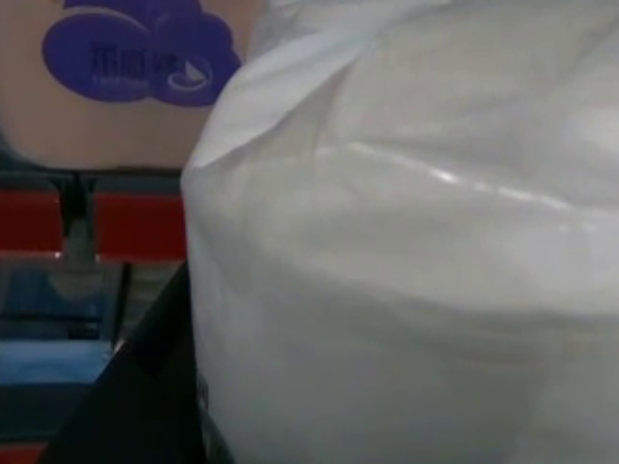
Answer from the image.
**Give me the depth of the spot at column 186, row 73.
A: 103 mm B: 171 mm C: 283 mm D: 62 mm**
C

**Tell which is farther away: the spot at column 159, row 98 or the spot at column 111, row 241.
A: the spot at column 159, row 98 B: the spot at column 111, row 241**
B

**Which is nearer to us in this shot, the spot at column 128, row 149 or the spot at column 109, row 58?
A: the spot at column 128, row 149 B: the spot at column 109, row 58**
B

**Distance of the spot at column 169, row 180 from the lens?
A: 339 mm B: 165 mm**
A

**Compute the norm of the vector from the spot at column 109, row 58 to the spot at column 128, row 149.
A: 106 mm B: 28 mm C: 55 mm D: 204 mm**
C

